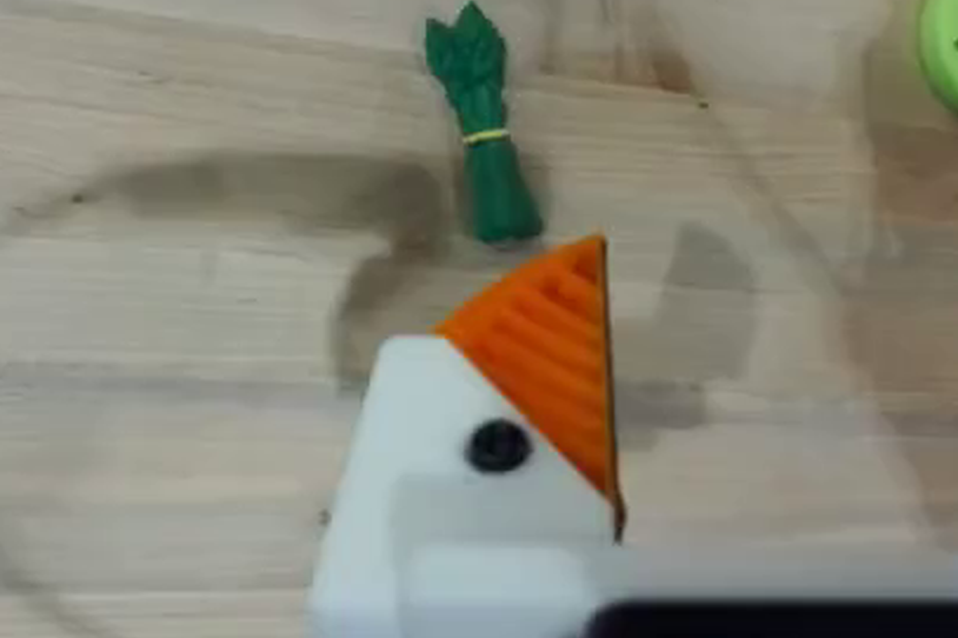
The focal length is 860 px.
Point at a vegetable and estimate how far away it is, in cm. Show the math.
Position in the image: (479, 154)
Endpoints: (457, 15), (512, 242)
Span in the image = √((512 - 457)² + (242 - 15)²) = 234 px
Physical span ≈ 9.7 cm
Distance from the camera = focal length · physical span / span in the image = 860 · 9.7 / 234 = 35.6 cm
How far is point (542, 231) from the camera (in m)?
0.384
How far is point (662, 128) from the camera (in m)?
0.406
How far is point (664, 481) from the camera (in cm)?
40.7
